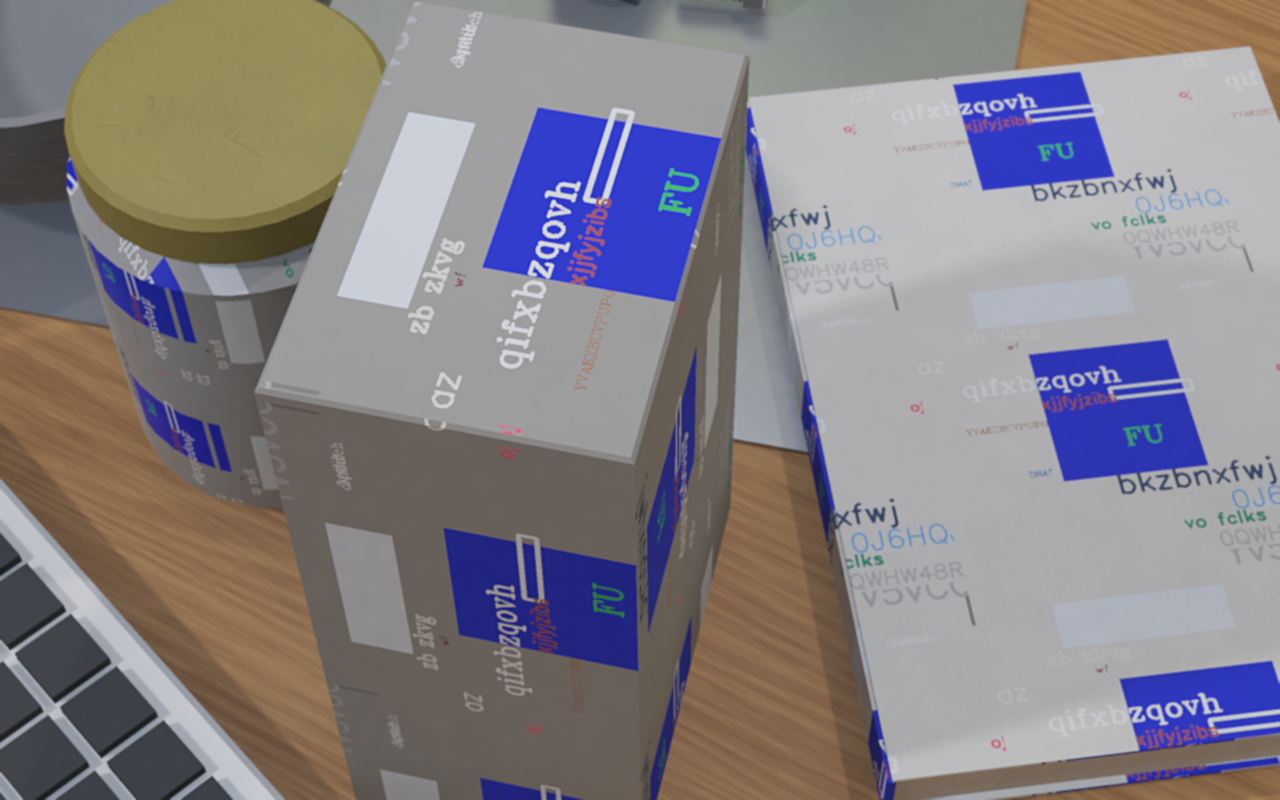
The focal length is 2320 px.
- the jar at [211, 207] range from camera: 49.9 cm
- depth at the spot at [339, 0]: 69.2 cm
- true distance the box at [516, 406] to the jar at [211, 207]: 12.4 cm
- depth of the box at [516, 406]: 40.6 cm
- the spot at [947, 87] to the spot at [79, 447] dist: 25.5 cm
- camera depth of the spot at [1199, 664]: 54.0 cm
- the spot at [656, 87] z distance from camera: 44.9 cm
